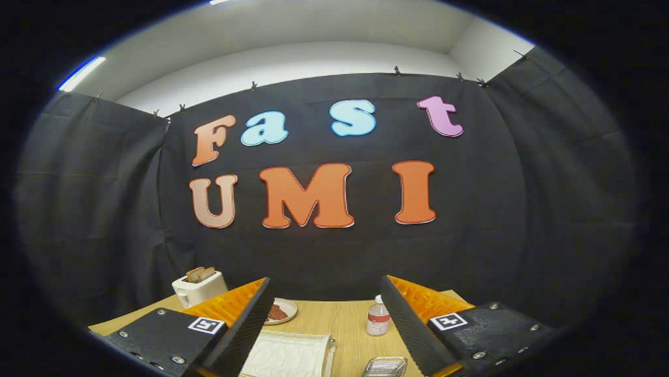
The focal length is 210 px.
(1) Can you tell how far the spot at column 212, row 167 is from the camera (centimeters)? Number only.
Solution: 82.7
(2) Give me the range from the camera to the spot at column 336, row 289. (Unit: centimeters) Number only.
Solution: 71.3
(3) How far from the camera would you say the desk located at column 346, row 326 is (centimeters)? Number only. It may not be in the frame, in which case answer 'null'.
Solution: 54.2
